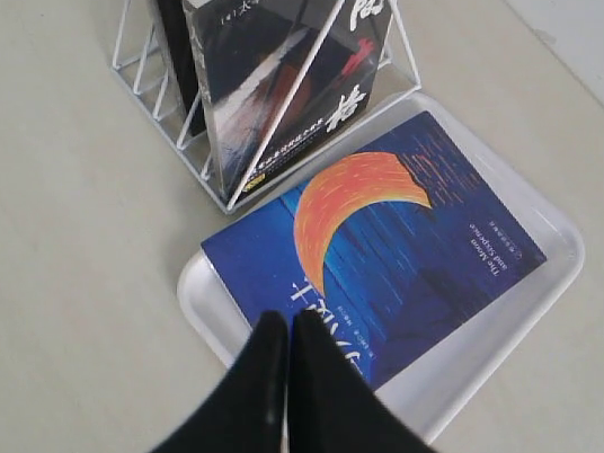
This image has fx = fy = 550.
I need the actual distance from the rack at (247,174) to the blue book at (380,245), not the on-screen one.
10.9 centimetres
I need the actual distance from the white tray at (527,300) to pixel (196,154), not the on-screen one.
26.8 centimetres
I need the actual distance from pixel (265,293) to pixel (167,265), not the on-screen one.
7.5 centimetres
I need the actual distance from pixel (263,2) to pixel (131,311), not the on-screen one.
22.9 centimetres
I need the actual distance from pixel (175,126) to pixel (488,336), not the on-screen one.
28.0 centimetres
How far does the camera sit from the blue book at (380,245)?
40.0 centimetres
